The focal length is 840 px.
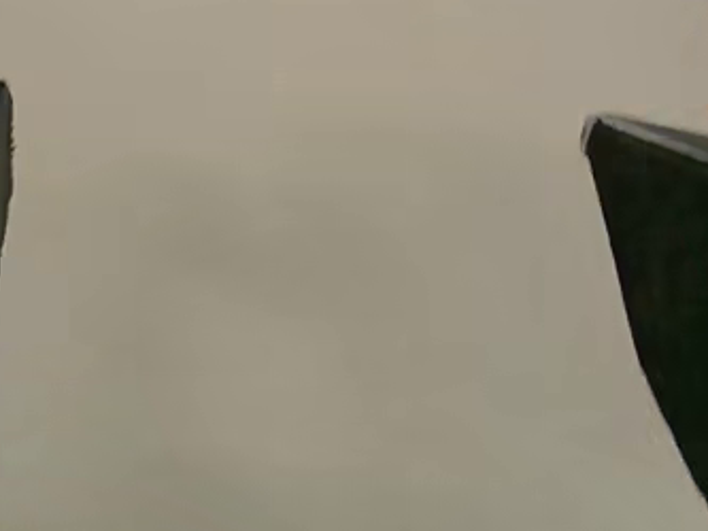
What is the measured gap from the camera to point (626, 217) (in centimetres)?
9.4

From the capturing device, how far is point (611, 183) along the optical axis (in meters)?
0.097

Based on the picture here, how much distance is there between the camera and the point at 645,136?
88mm

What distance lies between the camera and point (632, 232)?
0.093m

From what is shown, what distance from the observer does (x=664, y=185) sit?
0.277 ft

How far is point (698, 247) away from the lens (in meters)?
0.080
